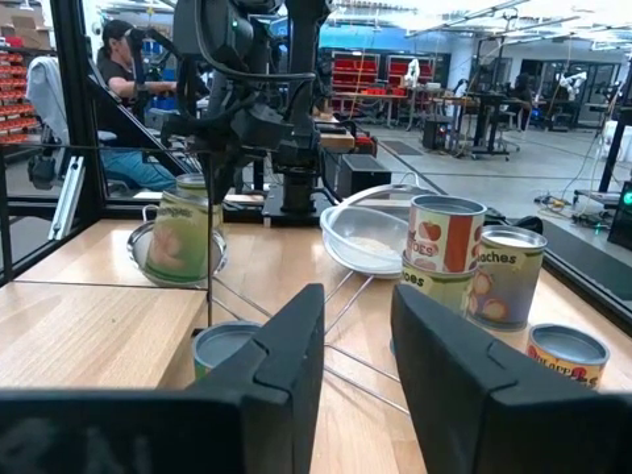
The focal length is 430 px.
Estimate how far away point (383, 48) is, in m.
4.905
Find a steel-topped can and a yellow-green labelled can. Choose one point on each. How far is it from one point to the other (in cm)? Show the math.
Steel-topped can: at (445, 216), depth ≈ 34.7 cm
Yellow-green labelled can: at (448, 287), depth ≈ 36.6 cm
Offset in the image plane ≈ 6.1 cm
Depth offset = 36.6 - 34.7 = 1.9 cm
Straight-line distance = sqrt(offset in the image plane^2 + depth offset^2) = sqrt(6.1^2 + 1.9^2) = 6.4 cm
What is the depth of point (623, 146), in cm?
443.4
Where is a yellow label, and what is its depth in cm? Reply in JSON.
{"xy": [589, 373], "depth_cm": 36.4}
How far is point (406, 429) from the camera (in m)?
0.321
